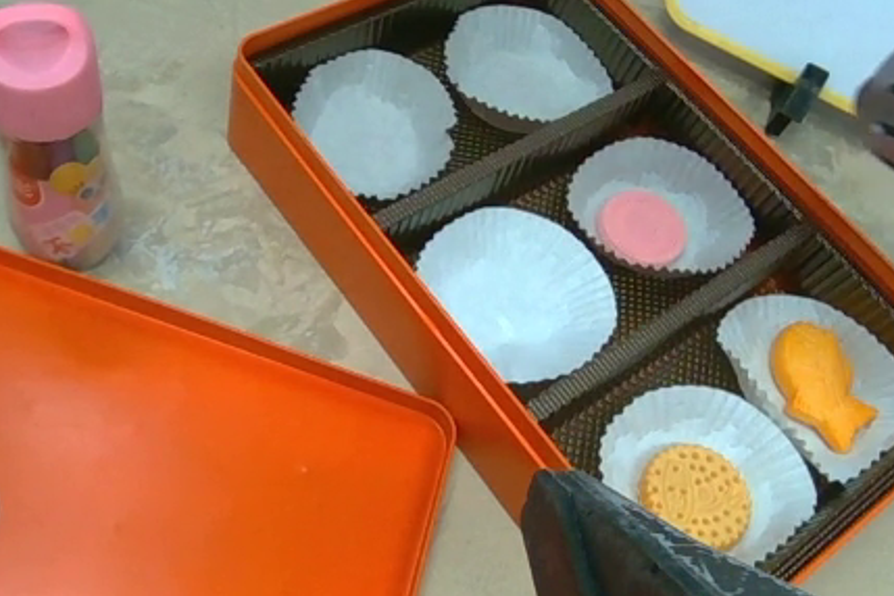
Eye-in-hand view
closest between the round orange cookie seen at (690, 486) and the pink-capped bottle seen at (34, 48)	the pink-capped bottle
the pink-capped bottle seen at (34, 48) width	4 centimeters
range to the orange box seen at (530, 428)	34 centimeters
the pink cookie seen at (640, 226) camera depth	44 centimeters
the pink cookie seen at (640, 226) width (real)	4 centimeters
